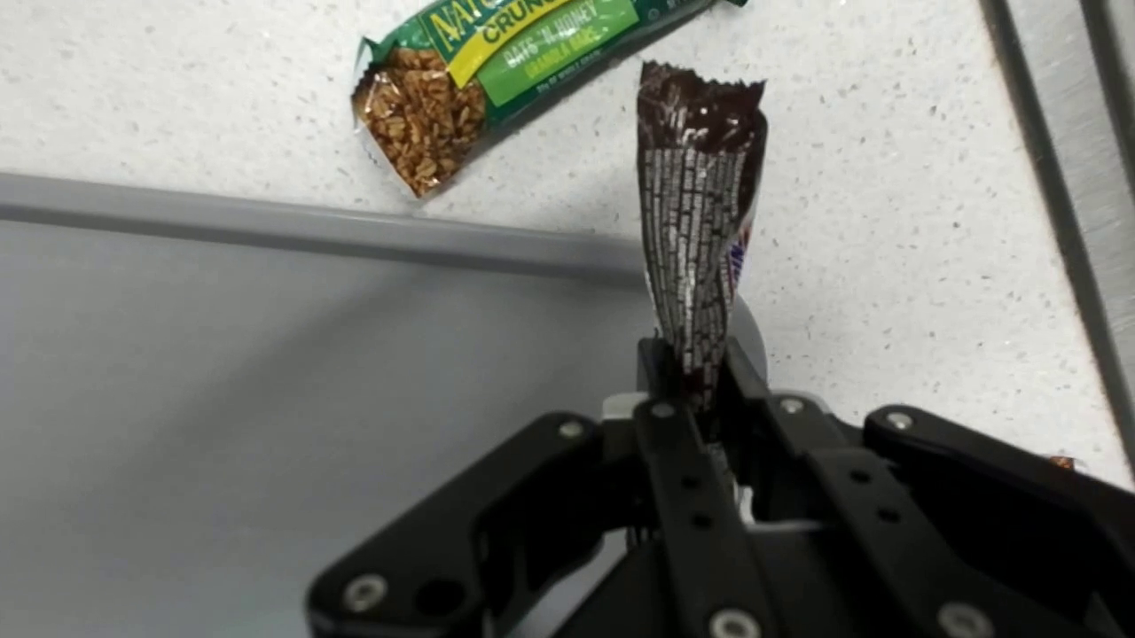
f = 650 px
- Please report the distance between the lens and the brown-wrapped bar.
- 5.4 in
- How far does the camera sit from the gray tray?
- 10.7 in
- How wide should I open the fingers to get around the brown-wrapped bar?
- 0.9 in
